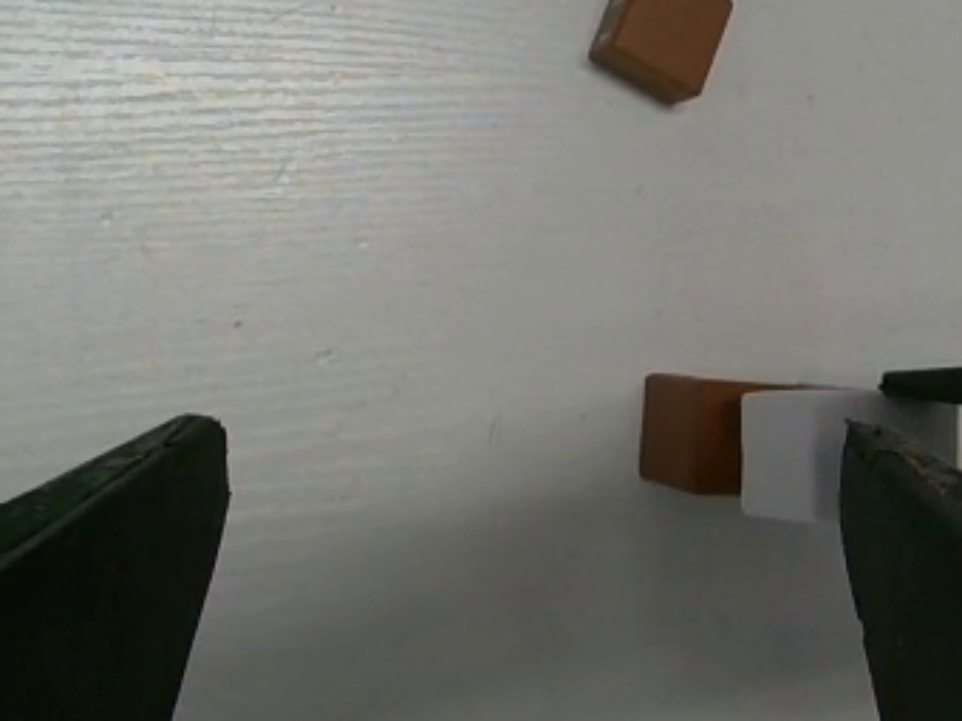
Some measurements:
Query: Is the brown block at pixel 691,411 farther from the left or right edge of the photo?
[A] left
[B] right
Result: A
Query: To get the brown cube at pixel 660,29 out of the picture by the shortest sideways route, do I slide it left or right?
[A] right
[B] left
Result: A
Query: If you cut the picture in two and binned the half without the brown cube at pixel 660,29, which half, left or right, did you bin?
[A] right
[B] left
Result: B
